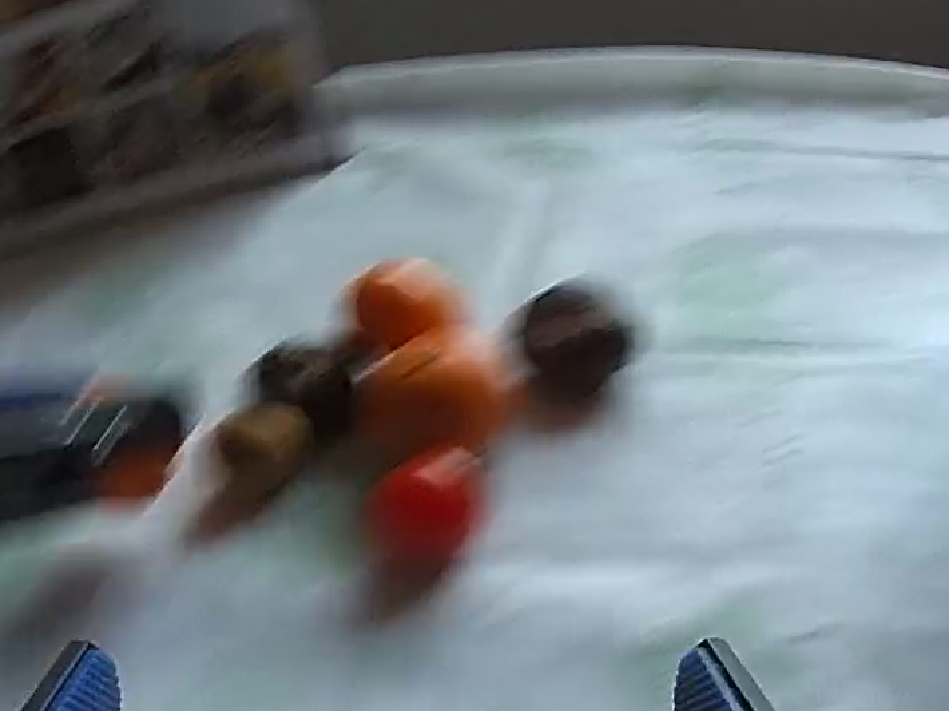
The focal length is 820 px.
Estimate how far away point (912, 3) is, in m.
0.588
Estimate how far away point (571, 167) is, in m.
0.395
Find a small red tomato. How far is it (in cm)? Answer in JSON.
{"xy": [424, 508], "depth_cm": 20.4}
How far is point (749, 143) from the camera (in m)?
0.385
